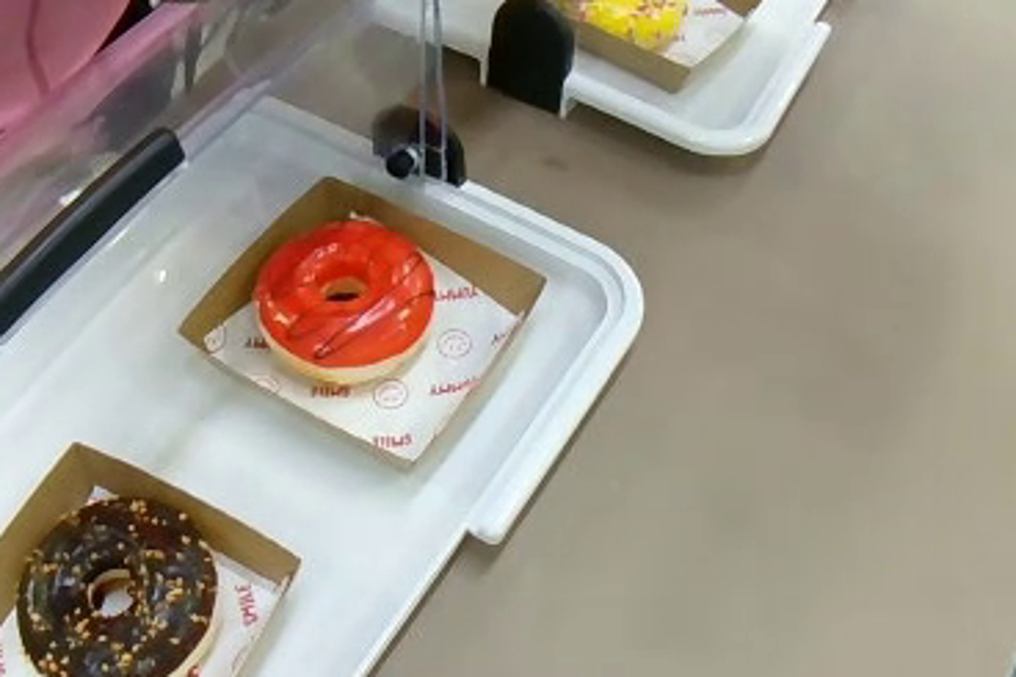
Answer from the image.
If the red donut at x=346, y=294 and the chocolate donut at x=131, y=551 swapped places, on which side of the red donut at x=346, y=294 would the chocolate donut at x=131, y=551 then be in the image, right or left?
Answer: right
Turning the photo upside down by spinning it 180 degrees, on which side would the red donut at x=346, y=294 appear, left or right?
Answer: right
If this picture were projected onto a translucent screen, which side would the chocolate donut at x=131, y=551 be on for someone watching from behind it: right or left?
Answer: right
